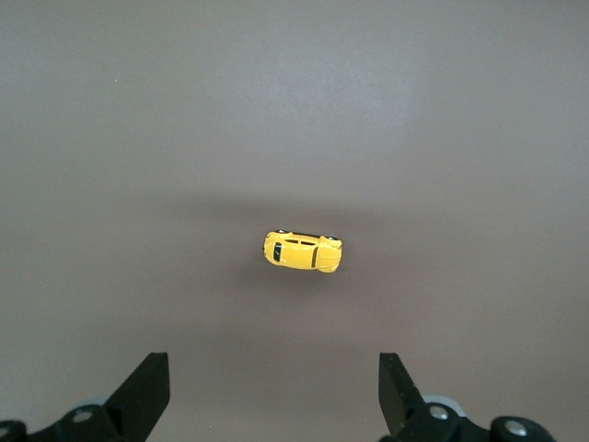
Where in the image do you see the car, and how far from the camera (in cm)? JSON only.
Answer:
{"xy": [304, 251], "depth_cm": 46.5}

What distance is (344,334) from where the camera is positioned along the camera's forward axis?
0.529m

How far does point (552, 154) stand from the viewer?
465mm

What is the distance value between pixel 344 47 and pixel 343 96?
0.058m

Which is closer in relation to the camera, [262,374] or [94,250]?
[94,250]

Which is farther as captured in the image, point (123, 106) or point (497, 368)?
point (497, 368)

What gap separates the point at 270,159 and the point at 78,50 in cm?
28.1

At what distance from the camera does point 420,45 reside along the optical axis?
0.442m

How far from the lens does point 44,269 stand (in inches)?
20.45

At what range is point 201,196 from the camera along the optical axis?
0.490 m

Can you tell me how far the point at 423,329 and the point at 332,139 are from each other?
306mm

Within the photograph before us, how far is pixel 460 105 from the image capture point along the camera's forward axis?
0.456 meters

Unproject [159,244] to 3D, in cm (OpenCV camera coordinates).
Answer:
(-19.6, 2.8, 50.7)

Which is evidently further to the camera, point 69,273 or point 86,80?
point 69,273

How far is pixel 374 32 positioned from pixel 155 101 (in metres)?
0.292

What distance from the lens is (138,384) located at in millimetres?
123

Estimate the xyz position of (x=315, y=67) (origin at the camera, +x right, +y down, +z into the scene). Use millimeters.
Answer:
(23, -199, 451)

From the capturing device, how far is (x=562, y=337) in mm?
522
